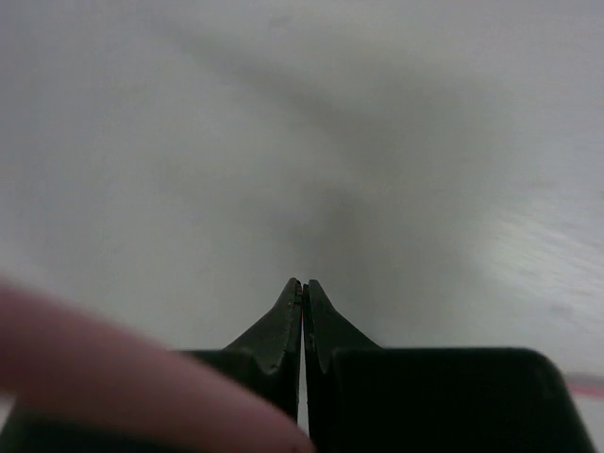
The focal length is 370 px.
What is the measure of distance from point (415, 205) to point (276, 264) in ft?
0.235

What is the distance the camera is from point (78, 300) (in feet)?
0.771

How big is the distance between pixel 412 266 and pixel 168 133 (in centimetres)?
14.3

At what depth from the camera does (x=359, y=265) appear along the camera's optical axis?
0.168 m

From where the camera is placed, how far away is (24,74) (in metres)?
0.234

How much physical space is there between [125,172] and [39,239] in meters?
0.090

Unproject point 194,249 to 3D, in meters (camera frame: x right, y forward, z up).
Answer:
(-0.060, 0.200, -0.011)

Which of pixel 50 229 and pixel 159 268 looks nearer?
pixel 159 268

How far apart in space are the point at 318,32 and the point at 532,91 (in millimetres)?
91

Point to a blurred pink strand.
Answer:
(113, 373)

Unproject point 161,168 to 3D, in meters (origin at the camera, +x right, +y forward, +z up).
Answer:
(-0.079, 0.202, 0.033)

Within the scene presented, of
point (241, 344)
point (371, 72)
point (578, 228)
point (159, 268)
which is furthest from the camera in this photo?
point (159, 268)

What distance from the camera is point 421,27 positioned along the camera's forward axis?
5.88 inches

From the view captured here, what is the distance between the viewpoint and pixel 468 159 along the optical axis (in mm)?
148

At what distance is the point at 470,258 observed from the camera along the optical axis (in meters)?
0.151

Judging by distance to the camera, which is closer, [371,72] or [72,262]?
[371,72]

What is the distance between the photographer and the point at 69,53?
0.717ft

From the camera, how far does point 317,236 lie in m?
0.174
